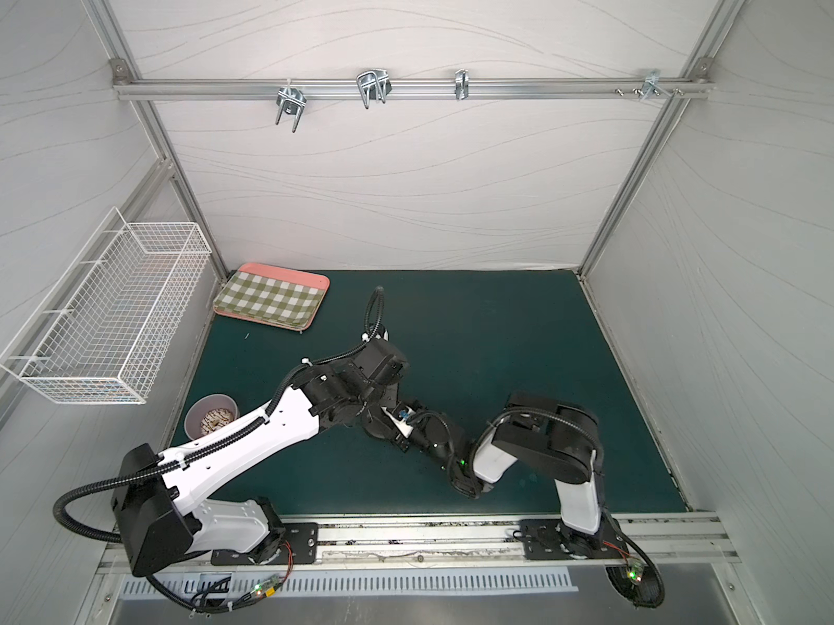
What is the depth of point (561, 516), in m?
0.654
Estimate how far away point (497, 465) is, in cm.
63.0
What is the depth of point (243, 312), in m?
1.120
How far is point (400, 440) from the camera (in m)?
0.792
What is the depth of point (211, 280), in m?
1.226
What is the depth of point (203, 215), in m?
1.093
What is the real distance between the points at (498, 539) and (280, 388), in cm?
58.4
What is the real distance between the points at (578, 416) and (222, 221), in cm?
103.8
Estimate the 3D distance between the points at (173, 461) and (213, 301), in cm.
79.4
